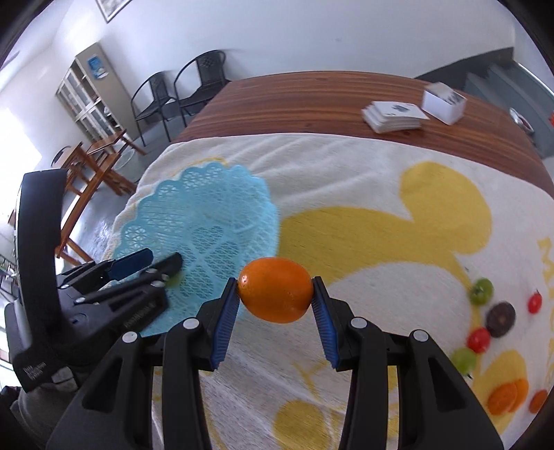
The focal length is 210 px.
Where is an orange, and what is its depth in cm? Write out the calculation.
Pixel: (276, 288)
Opposite edges: (238, 280), (311, 298)
Size in the image = √((311 - 238)² + (298 - 280)²) = 75 px
Real size ≈ 3.9 cm
Distance = focal length · real size / size in the image = 210 · 3.9 / 75 = 10.9 cm
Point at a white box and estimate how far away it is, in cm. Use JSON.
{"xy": [437, 102], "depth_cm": 27.1}
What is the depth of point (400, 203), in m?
0.223
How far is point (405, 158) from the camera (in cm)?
25.4
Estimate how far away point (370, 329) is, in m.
0.068
